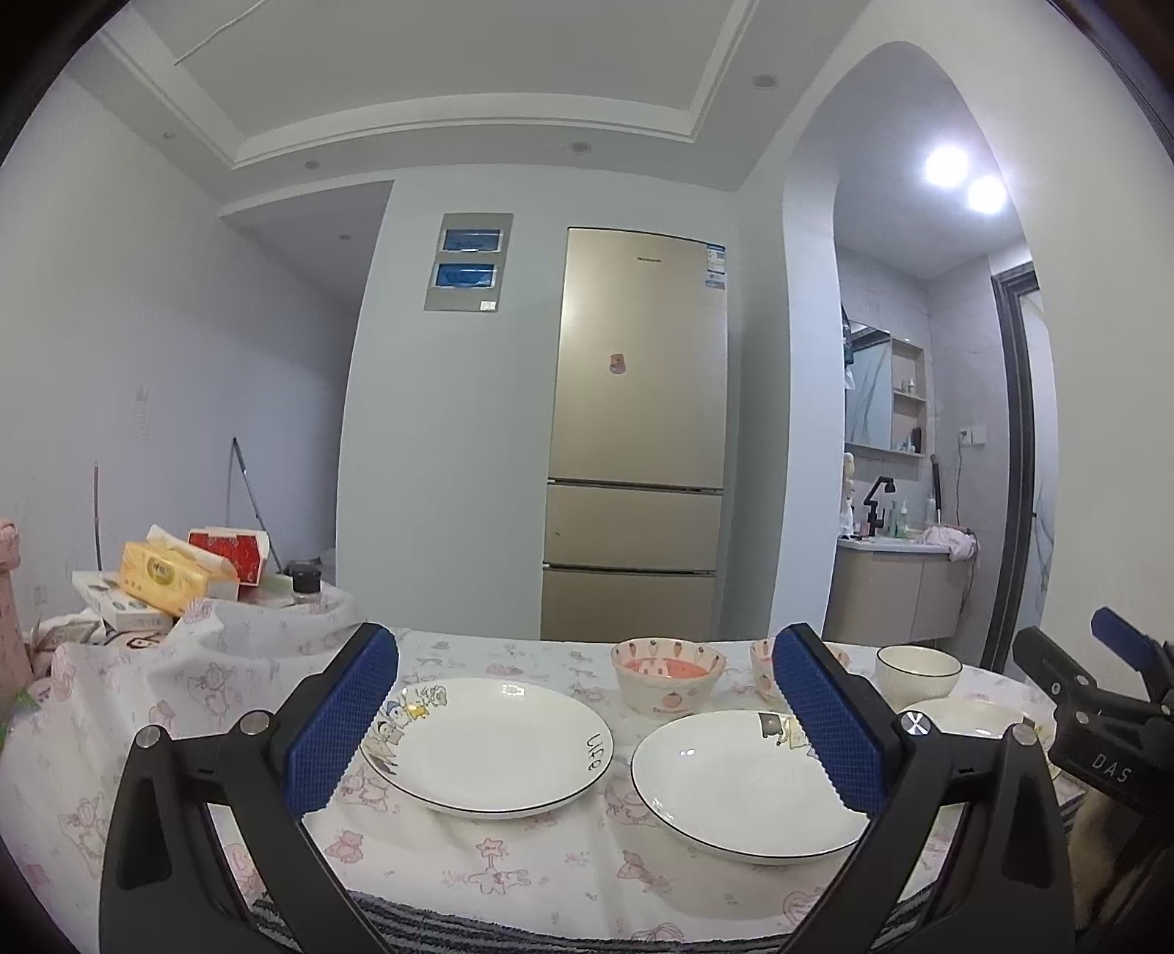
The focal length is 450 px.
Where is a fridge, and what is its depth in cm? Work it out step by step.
Location: (637, 439)
Edge pixels: (552, 433), (724, 443)
Size in the image = √((724 − 552)² + (443 − 433)²) = 172 px
Actual size ≈ 51.1 cm
Depth = focal length × actual size ÷ size in the image = 450 × 51.1 ÷ 172 = 133.7 cm
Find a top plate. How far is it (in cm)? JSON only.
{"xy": [486, 750], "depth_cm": 33.5}
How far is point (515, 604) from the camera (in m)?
1.801
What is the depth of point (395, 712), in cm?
33.9
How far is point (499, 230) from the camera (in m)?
1.728
